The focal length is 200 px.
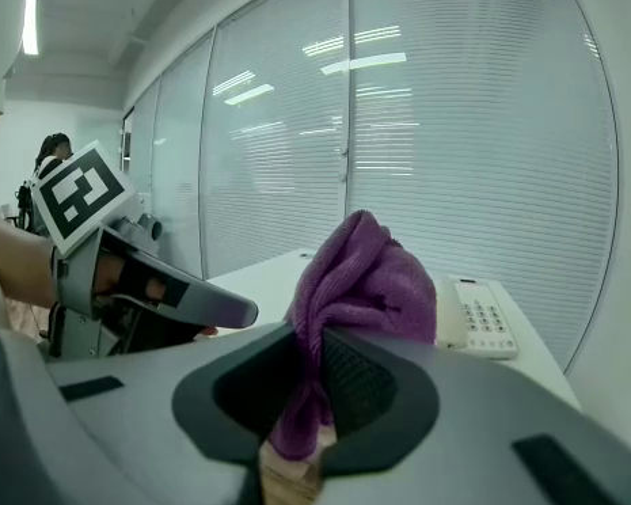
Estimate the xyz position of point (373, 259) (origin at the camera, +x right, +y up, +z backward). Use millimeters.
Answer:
(31, -4, -107)

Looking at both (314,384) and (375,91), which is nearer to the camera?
(314,384)

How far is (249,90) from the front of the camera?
0.913 meters

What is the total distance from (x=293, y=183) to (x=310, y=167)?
0.378 feet

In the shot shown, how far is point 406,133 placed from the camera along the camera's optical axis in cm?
64.6

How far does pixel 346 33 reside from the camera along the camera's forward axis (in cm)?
59.0

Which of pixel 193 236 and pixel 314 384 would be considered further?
pixel 193 236

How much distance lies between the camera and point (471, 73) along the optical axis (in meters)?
0.456

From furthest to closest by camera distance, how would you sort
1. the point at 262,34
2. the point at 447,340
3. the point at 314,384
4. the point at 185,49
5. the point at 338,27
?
the point at 185,49 → the point at 262,34 → the point at 338,27 → the point at 447,340 → the point at 314,384

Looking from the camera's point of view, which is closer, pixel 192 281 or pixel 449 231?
pixel 192 281

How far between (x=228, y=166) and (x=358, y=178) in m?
0.816

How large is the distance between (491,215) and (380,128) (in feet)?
1.711

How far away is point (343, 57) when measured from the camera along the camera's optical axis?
63.8cm

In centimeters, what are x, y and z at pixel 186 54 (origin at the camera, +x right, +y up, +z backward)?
(-122.7, 179.4, -115.6)

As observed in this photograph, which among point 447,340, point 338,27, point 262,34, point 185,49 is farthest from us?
point 185,49

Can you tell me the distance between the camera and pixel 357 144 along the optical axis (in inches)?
29.34

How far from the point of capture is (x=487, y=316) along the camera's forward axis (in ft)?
1.167

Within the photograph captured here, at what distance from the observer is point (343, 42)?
2.005ft

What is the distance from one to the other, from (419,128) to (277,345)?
32.38 inches

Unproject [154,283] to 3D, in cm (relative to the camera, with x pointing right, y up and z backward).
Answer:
(-10.4, -2.4, -11.4)

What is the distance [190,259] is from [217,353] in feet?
5.907

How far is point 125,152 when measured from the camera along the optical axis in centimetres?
238.4

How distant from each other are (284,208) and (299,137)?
349 millimetres
